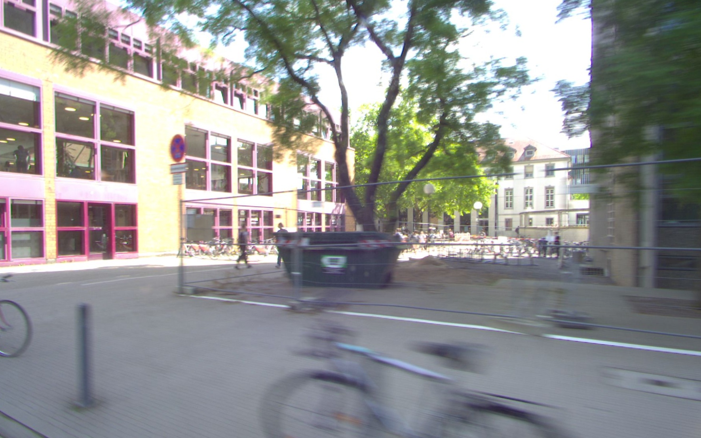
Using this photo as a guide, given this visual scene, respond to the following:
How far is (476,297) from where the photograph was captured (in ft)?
24.7

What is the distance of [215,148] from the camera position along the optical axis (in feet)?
98.3

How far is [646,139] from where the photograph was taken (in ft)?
17.6

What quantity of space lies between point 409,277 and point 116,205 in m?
14.9

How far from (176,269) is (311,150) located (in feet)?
23.7

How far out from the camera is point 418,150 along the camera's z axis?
18801 millimetres

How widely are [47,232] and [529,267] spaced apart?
895 inches

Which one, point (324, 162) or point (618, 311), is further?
point (324, 162)

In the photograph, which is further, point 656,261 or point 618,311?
point 656,261

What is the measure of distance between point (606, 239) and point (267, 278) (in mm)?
15405

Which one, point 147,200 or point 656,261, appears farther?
point 147,200

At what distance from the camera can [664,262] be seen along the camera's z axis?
11.0 meters

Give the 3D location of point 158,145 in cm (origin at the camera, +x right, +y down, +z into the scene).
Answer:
(-1050, -390, 2115)

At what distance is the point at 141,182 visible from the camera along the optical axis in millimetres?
20199

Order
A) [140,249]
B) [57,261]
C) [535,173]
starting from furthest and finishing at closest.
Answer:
[535,173], [140,249], [57,261]

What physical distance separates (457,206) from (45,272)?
142 ft

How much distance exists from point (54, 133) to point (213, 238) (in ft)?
42.2

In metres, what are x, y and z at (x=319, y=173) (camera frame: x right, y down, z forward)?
(-2.84, -4.00, 35.33)

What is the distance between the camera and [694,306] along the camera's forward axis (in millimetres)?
6708

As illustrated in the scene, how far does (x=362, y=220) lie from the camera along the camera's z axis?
42.1 ft

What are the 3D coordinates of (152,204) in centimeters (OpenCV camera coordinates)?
(-1068, -76, 2074)

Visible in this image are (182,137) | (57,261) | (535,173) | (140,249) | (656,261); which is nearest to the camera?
(182,137)

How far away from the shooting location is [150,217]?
20565 mm
